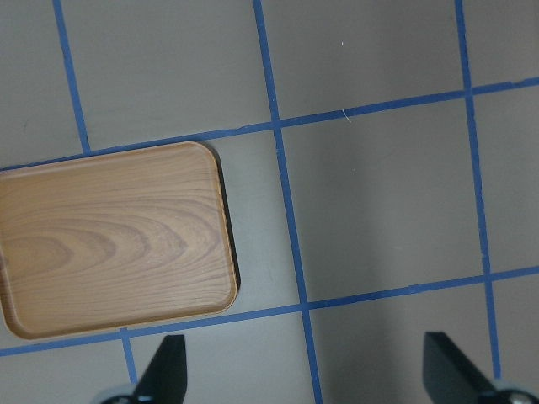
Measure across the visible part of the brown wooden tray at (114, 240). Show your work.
True size ≈ 22.3 cm
Edge pixels: (99, 157), (123, 325)
Size in the image = √((123 - 99)² + (325 - 157)²) = 170 px
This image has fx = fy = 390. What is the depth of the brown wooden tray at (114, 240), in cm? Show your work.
Depth = focal length × true size / size in the image = 390 × 22.3 / 170 = 51.2 cm
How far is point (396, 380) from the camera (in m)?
0.53
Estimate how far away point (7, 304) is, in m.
0.51
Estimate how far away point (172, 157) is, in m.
0.49
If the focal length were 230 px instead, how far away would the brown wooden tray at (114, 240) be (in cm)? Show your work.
Depth = focal length × true size / size in the image = 230 × 22.3 / 170 = 30.2 cm
